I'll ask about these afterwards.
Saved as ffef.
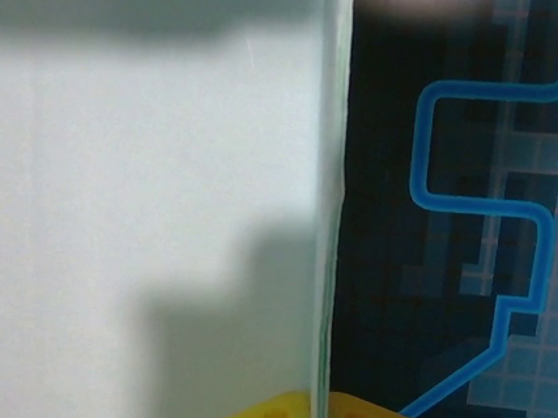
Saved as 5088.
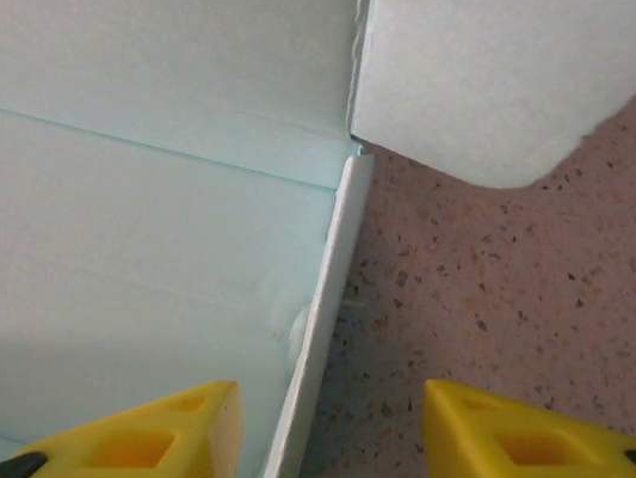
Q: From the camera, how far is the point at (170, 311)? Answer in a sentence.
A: The point at (170, 311) sits about 148mm away.
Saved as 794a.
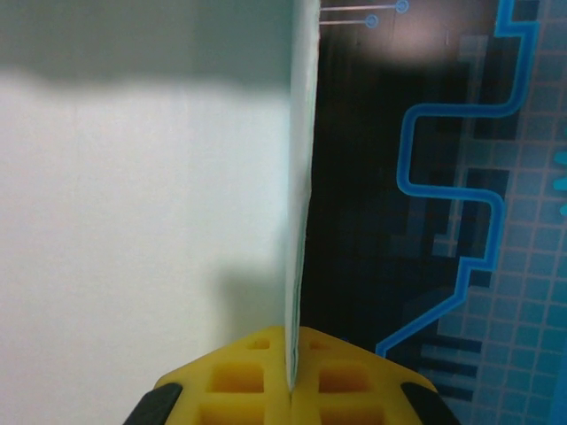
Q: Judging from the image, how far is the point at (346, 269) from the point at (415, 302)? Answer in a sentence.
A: It comes to 118mm.
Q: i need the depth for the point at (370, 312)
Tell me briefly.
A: Looks like 568mm.
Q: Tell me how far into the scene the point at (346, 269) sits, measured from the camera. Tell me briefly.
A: 565mm, roughly.
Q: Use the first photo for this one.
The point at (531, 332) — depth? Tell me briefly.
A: Roughly 530mm from the viewpoint.
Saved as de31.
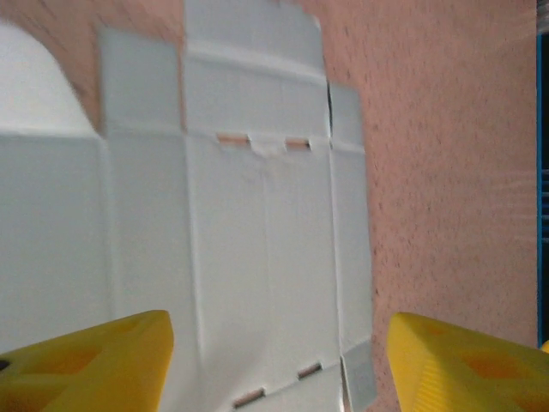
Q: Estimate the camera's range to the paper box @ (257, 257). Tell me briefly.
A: 195mm.
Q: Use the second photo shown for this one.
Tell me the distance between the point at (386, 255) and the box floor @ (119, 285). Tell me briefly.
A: About 85mm, straight-line.
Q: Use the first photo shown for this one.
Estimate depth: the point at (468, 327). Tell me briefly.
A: Estimated at 542mm.
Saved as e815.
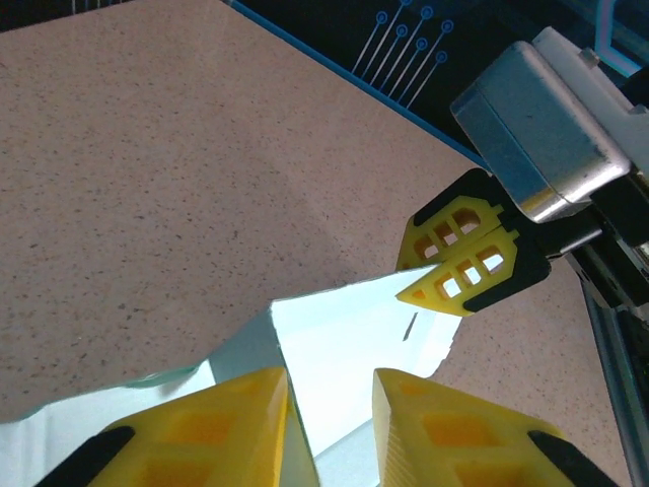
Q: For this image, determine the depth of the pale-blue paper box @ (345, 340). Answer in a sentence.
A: It's roughly 192mm from the lens.
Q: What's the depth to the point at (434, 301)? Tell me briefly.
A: About 178mm.
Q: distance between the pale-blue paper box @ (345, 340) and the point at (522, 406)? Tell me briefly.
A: Somewhere around 255mm.
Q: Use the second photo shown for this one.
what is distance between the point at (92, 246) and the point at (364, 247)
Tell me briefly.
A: Approximately 88mm.
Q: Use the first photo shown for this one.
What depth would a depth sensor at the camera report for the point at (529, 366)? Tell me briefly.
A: Looks like 536mm.
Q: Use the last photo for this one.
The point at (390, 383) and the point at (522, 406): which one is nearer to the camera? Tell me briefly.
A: Going with the point at (390, 383).
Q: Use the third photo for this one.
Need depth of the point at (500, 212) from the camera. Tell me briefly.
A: About 491mm from the camera.
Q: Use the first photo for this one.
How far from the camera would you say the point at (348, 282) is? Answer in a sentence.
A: I'd say 559mm.
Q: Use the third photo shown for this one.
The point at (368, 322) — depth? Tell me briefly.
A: Estimated at 572mm.
